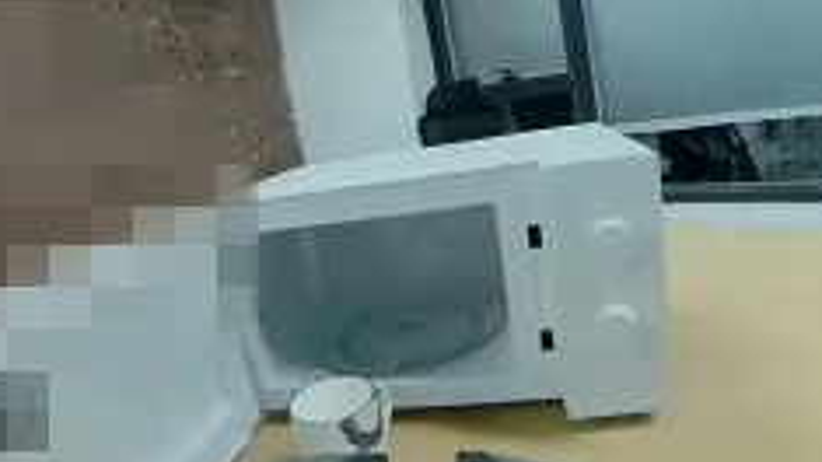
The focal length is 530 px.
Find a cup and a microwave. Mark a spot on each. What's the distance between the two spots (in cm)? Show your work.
Cup: pixel (344, 418), depth ≈ 40.3 cm
Microwave: pixel (484, 274), depth ≈ 73.8 cm
Gap in the image plane ≈ 16.3 cm
Depth gap = 73.8 − 40.3 = 33.5 cm
Total distance = √(gap in the image plane² + depth gap²) = √(16.3² + 33.5²) = 37.3 cm
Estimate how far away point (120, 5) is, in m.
2.83
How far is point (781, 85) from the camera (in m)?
2.20
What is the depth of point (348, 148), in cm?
353.5
